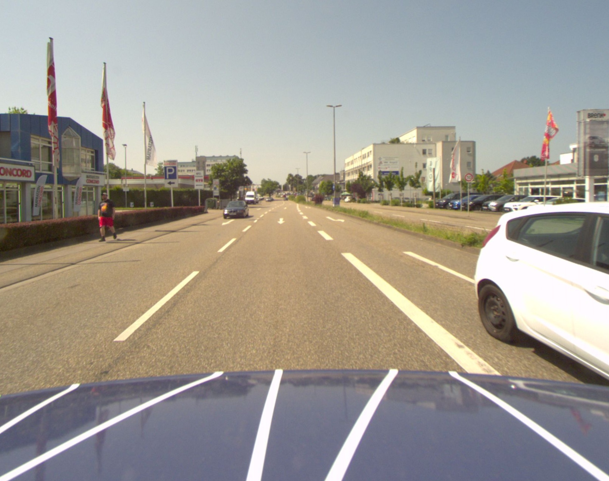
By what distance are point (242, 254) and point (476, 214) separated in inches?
985

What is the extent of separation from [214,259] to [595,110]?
74.6 feet

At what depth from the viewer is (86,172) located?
24.9m

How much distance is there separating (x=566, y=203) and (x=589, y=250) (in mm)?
23569

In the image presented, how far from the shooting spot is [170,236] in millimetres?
15049

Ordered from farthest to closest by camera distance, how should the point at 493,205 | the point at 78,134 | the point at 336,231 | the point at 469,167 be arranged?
the point at 469,167
the point at 493,205
the point at 78,134
the point at 336,231

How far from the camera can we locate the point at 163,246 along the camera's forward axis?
39.7 feet

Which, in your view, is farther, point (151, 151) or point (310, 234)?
point (151, 151)

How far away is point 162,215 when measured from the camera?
20886 mm

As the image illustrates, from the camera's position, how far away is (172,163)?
23663 mm

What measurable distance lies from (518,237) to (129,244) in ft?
40.6

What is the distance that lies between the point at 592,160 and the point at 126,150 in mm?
47894

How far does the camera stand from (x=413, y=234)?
42.2 feet

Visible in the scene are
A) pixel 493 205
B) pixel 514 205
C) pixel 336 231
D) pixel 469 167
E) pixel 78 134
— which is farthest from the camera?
pixel 469 167

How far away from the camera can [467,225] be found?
2046 cm

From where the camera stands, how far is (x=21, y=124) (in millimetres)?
17649

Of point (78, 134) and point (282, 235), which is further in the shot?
point (78, 134)

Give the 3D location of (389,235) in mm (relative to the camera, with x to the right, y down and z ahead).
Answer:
(3339, -262, 14071)

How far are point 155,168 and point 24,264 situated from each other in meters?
11.9

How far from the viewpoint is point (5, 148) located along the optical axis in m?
18.0

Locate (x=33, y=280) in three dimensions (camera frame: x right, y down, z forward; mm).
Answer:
(-5930, 865, 7101)

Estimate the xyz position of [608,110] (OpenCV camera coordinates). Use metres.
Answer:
(16.84, -7.34, 19.61)

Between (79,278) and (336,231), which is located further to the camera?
(336,231)
